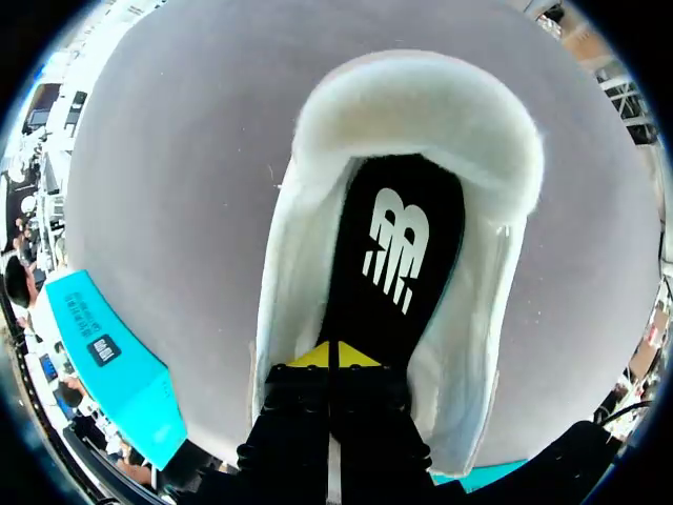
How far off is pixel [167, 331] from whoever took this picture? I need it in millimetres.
Approximately 210 mm.
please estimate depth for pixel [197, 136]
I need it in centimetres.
Approximately 14.8 cm.
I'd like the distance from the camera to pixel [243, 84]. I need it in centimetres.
Approximately 13.2 cm.
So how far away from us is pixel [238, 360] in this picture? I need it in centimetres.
Approximately 19.4 cm.
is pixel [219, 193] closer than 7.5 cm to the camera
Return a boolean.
False
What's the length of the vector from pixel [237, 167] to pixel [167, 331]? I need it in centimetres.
Approximately 22.0 cm.
